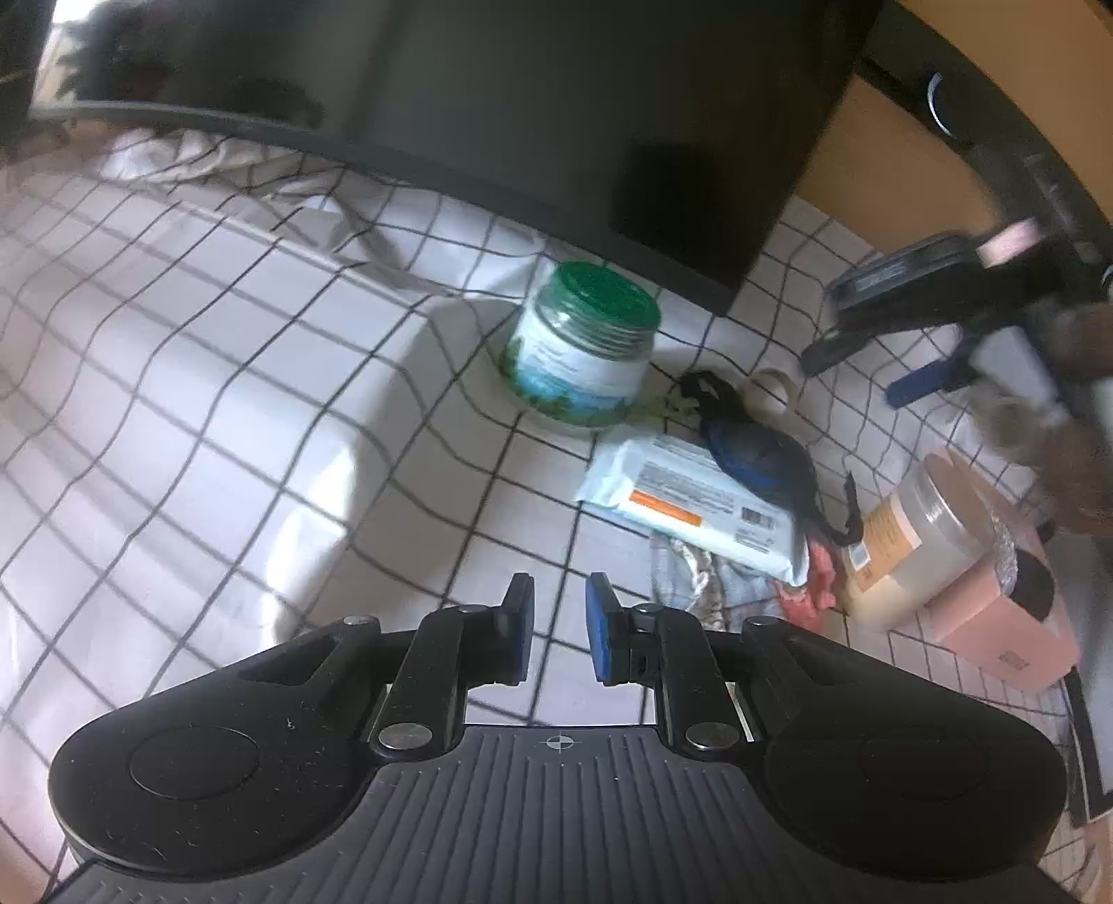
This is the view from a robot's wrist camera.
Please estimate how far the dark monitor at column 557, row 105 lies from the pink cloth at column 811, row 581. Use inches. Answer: 12.0 in
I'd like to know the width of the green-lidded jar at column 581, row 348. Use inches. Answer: 3.1 in
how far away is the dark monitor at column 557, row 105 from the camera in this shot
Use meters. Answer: 0.245 m
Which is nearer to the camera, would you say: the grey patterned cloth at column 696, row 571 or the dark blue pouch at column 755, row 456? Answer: The grey patterned cloth
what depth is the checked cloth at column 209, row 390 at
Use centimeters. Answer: 19.2 cm
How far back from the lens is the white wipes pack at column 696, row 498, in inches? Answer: 11.0 in
